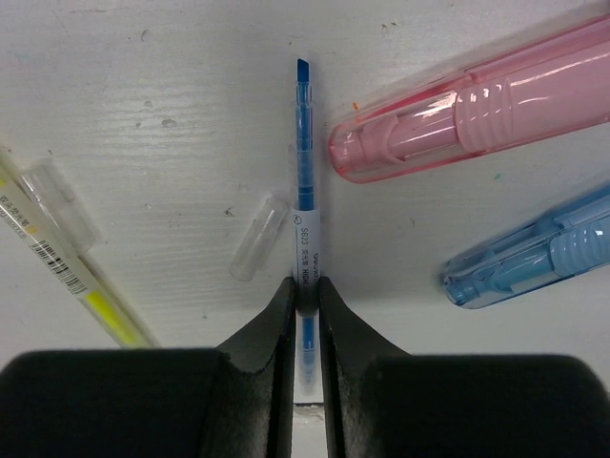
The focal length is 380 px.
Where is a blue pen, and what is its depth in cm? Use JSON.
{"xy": [564, 243], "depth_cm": 12.3}
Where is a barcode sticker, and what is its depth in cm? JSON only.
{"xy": [41, 248], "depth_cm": 13.6}
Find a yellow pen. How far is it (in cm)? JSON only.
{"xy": [20, 212], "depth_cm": 13.1}
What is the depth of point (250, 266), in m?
0.146
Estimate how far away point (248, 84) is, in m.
0.111
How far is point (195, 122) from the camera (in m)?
0.117
